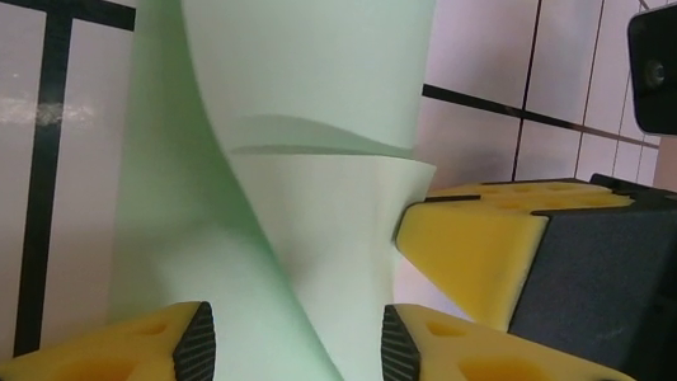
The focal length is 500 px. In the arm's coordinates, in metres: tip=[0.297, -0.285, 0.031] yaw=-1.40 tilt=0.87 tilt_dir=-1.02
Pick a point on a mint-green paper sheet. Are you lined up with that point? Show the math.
Mint-green paper sheet: at (288, 260)
Where the gripper would land if lowered vertically: (223, 289)
Error right in the picture ≈ 0.020 m
Error up in the picture ≈ 0.001 m
Picture right, in the arm's axes = (cos(yaw), sin(yaw)) = (cos(-1.40), sin(-1.40)) = (0.170, -0.985)
Picture up, in the arm's axes = (-sin(yaw), cos(yaw)) = (0.985, 0.170)
Move = error right × picture right + error up × picture up = 0.020 × (0.170, -0.985) + 0.001 × (0.985, 0.170) = (0.004, -0.020) m
New position = tip + move = (0.297, -0.285) + (0.004, -0.020) = (0.301, -0.305) m
Length of the move = √(0.004² + (-0.020)²) = 0.02040 m
Lined up (within 0.02 m)? 0.02040 ≥ 0.02, so no
